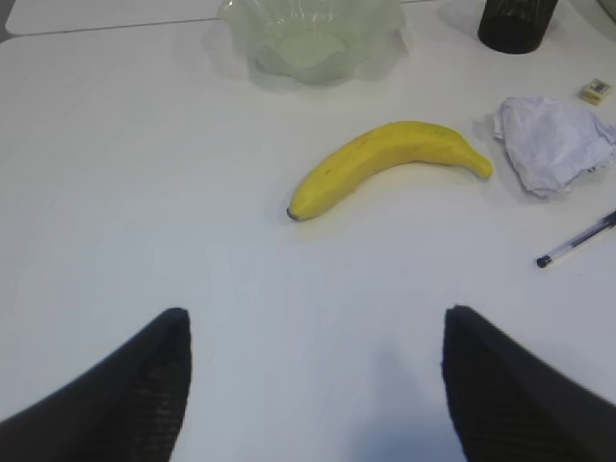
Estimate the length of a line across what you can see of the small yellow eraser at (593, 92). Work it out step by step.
True size ≈ 2.9 cm
Edge pixels: (586, 100), (603, 83)
Size in the image = sqrt((603 - 586)^2 + (100 - 83)^2) = 24 px
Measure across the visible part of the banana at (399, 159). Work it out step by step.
True size ≈ 16.7 cm
Edge pixels: (303, 182), (468, 144)
Size in the image = sqrt((468 - 303)^2 + (182 - 144)^2) = 169 px
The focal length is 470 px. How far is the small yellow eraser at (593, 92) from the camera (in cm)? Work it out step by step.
Distance = focal length * true size / size in the image = 470 * 2.9 / 24 = 56.8 cm
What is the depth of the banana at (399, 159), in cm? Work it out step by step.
Distance = focal length * true size / size in the image = 470 * 16.7 / 169 = 46.4 cm
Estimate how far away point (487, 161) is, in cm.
45.4
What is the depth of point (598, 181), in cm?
46.4
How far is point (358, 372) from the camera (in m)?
0.348
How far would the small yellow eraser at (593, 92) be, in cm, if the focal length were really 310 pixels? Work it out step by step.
Distance = focal length * true size / size in the image = 310 * 2.9 / 24 = 37.5 cm
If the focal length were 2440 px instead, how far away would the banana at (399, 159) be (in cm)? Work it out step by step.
Distance = focal length * true size / size in the image = 2440 * 16.7 / 169 = 241.1 cm
